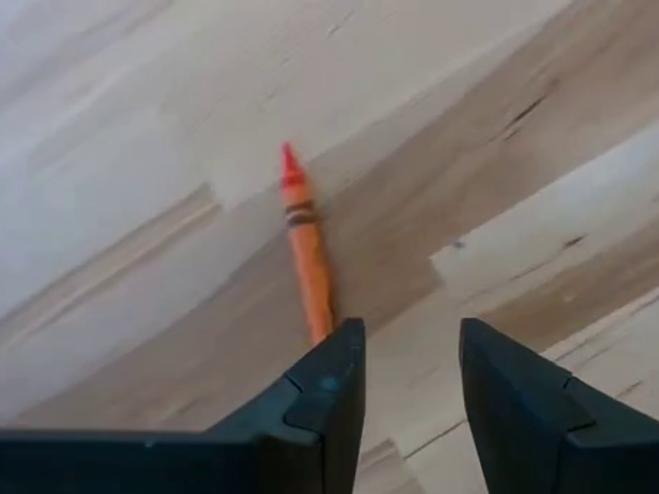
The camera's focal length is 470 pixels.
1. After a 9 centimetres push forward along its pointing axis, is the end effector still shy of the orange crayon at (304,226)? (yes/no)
No.
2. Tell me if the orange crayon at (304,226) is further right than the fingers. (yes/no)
No.
